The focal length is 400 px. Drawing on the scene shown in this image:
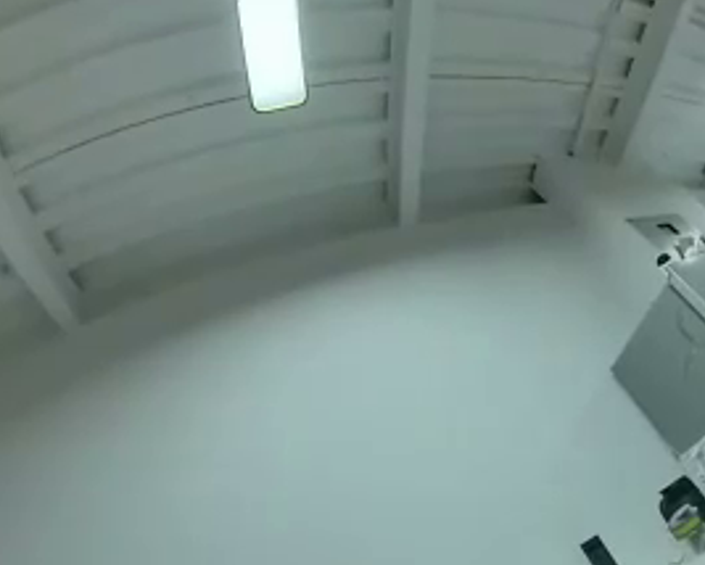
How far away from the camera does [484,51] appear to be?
1.814 metres

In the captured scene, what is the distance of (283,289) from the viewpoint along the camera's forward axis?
1.843 m

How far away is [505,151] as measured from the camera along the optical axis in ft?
7.228

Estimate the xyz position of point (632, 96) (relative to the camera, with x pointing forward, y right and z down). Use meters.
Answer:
(1.992, 1.520, -1.227)

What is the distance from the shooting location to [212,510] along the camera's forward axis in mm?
1143

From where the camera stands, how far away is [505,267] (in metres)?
1.808

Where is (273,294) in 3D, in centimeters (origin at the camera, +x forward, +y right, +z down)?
(182.0, -34.1, 4.6)

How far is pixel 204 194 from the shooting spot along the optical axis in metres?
1.907

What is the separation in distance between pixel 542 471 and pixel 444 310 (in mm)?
784

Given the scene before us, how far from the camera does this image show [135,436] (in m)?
1.388

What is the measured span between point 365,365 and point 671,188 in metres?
2.176

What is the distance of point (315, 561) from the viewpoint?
0.981 meters

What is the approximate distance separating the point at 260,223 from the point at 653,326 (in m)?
1.786

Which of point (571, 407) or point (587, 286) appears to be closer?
point (571, 407)

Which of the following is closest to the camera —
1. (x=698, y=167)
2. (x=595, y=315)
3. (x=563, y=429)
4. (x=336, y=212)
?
(x=563, y=429)

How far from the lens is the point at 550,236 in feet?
6.497

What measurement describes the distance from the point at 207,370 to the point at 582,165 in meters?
2.259

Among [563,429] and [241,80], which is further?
[241,80]

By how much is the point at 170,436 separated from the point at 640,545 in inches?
64.31

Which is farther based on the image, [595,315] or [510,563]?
[595,315]

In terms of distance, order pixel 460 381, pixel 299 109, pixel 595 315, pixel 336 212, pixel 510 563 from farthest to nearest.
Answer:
pixel 336 212, pixel 299 109, pixel 595 315, pixel 460 381, pixel 510 563

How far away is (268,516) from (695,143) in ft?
12.130

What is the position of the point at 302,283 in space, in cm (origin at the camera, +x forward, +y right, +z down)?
(185.0, -21.9, 0.4)
